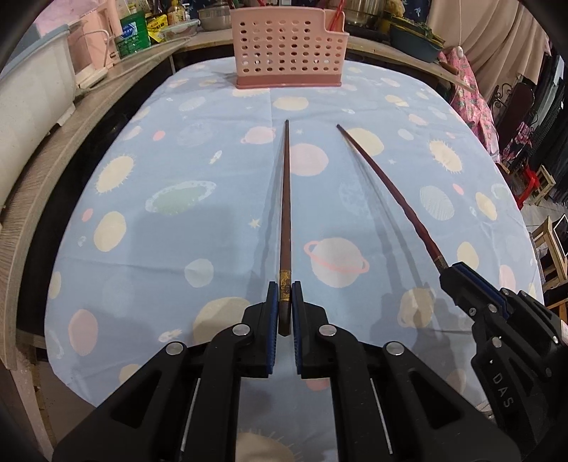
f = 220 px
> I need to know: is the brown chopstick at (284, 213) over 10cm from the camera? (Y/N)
Y
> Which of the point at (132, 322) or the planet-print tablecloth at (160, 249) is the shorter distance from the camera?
the point at (132, 322)
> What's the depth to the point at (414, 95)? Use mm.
340mm
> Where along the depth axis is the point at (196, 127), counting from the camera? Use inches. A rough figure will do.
10in
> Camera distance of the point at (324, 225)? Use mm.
181mm
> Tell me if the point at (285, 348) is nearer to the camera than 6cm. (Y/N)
N
